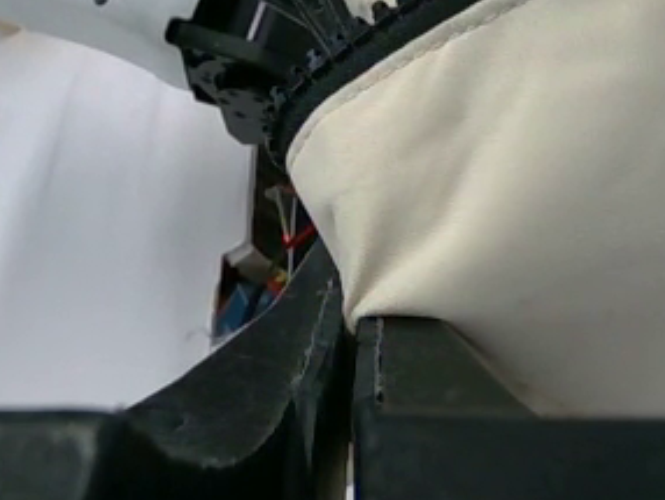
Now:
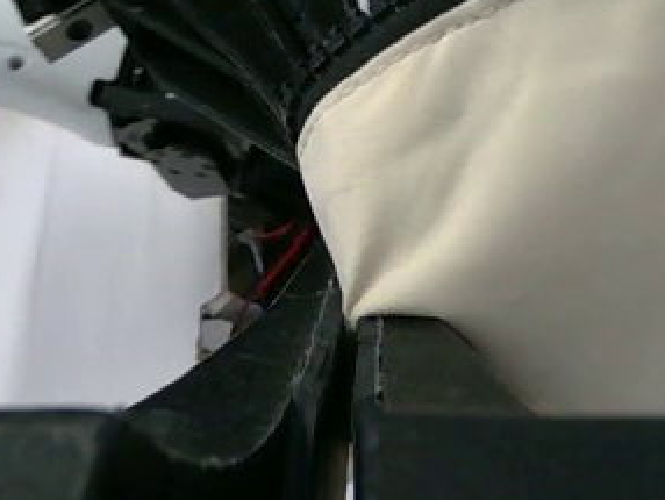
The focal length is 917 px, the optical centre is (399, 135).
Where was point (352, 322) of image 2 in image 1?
on the gripper
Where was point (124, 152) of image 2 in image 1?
[197, 93]
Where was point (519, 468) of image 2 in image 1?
on the gripper
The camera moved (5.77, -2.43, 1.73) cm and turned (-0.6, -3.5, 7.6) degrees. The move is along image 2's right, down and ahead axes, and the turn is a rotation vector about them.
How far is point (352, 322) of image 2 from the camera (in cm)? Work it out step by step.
Same point in image 1: it moves with the camera, so can't triangulate
Estimated depth ≈ 10.5 cm
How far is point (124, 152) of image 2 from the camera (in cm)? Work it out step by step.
Same point in image 1: (197, 93)
Lens distortion: small
Without the rotation = (197, 93) rotated by (0.6, 3.5, -7.6) degrees = (250, 107)
Disparity in x = 250 - 124 = 126 px
Pixels from centre = 250 - 399 = -149 px
Depth = (focal length × move right - pixels from centre × move ahead) / disparity = (917 × 5.77 - (-149) × 1.73) / 126 = (5291.09 - (-257.77)) / 126 = 5548.86 / 126 = 44.0 cm
